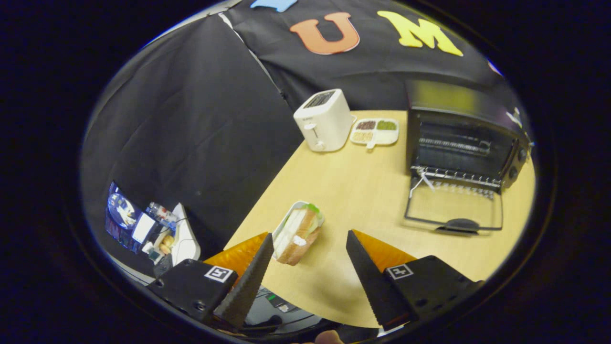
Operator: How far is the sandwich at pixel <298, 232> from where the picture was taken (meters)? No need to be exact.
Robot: Its depth is about 0.22 m.
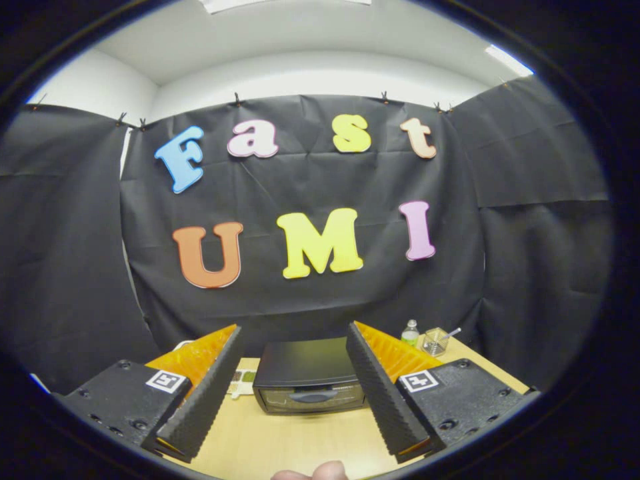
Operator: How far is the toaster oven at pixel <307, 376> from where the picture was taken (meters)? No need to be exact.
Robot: Its depth is about 0.41 m.
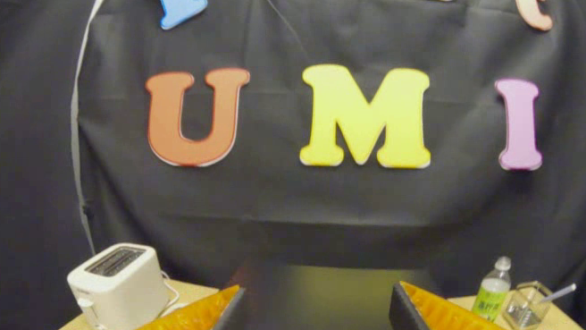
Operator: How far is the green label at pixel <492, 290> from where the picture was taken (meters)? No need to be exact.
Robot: Its depth is about 0.38 m.
